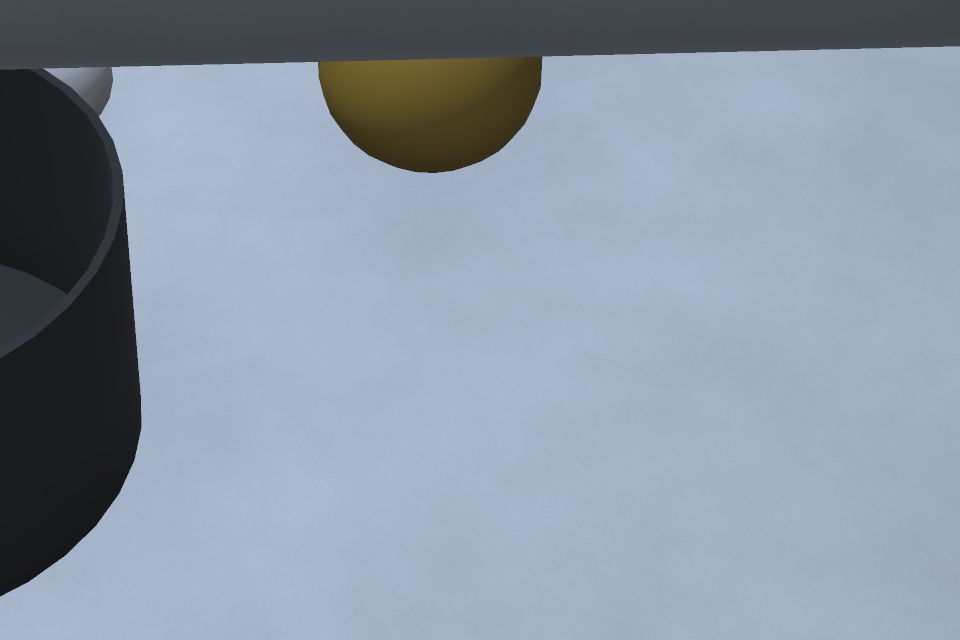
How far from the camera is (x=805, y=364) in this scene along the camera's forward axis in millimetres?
769

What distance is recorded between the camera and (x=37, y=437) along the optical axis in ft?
2.173

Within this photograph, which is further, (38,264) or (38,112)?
(38,264)

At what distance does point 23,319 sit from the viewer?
2.533 feet

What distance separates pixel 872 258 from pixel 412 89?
0.171 metres

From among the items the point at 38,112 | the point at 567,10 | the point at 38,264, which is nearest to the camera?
the point at 567,10

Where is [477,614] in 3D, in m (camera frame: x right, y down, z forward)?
(-0.001, 0.088, 0.691)

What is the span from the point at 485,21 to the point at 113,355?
1.138ft

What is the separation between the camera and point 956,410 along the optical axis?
29.73 inches

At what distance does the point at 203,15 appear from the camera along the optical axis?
35.1cm

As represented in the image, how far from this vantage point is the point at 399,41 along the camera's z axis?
0.368 metres

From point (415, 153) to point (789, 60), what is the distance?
169 mm

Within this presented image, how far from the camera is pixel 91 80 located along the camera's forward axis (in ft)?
2.701

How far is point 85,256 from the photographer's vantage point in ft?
2.483

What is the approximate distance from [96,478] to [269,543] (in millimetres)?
56

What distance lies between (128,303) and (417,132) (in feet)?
0.460

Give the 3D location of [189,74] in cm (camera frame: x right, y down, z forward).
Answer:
(-10.9, -9.3, 87.4)

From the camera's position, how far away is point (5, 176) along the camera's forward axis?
76.2 centimetres

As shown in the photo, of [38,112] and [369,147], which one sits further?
[369,147]

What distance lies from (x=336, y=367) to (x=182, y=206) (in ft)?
0.322

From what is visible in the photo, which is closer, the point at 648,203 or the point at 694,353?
the point at 694,353

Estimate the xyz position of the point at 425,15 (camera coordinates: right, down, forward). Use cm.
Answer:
(-0.8, -4.7, 36.0)

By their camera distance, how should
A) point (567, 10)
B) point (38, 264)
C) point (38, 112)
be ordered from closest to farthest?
point (567, 10), point (38, 112), point (38, 264)
